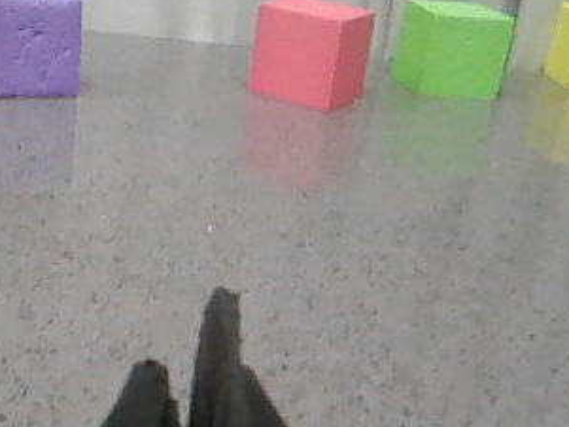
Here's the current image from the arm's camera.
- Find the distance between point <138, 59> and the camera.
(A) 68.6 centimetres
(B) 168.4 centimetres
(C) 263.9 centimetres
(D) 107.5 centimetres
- A
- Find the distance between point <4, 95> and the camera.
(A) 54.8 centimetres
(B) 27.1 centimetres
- A
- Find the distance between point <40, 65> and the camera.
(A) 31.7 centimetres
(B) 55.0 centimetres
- B
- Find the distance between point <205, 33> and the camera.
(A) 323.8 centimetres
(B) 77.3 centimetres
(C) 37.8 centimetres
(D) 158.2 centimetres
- B
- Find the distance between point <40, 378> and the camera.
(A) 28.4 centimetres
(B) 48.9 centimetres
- A
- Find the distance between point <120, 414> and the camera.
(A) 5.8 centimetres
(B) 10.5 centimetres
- B
